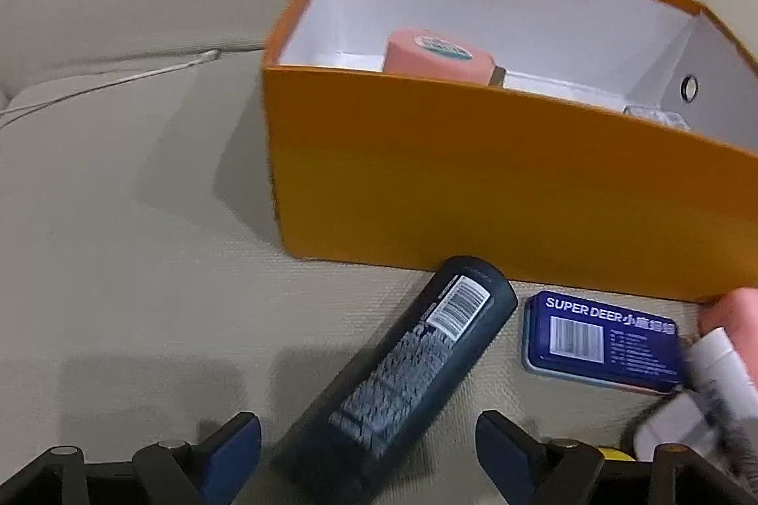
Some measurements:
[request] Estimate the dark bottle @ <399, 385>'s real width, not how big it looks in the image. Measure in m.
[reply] 0.04 m
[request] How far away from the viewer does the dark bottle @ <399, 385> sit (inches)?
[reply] 8 in
